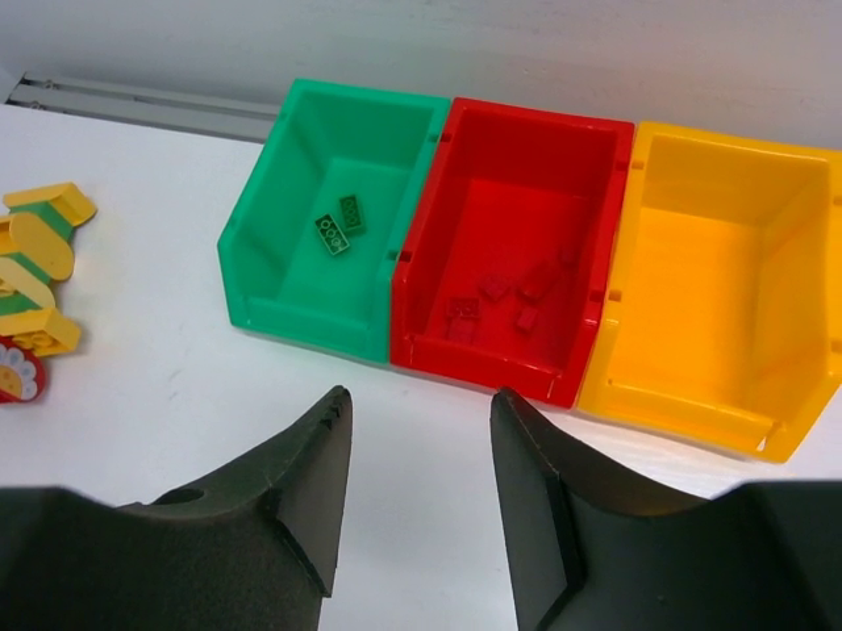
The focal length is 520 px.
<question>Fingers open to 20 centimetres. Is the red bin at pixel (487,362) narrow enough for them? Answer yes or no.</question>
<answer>Yes.</answer>
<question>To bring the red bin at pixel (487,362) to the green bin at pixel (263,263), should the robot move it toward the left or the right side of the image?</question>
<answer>left</answer>
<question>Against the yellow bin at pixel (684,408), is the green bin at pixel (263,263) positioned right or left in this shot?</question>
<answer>left</answer>
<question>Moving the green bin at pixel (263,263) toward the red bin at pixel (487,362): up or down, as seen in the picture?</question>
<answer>down</answer>
